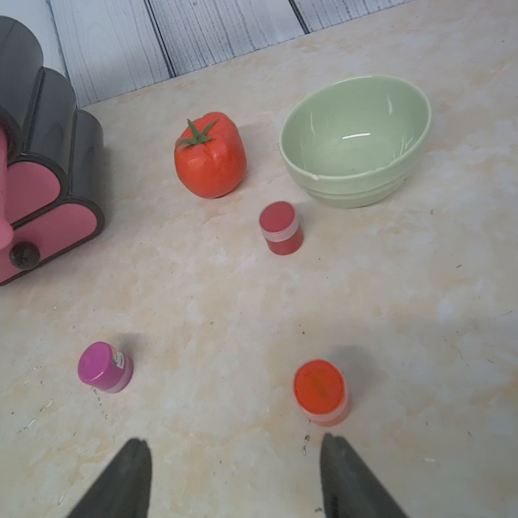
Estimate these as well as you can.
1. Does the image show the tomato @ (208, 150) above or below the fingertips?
above
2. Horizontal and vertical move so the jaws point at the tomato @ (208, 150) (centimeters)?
left 2.9 / up 2.7
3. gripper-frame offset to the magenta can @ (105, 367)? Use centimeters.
left 10.5 / down 10.5 / forward 13.4
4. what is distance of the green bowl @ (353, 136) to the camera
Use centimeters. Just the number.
30.8
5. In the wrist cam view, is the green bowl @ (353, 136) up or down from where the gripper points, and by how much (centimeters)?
up 4.0
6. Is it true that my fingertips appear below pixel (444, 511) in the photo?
no
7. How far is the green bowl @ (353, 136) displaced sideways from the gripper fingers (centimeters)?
right 10.6
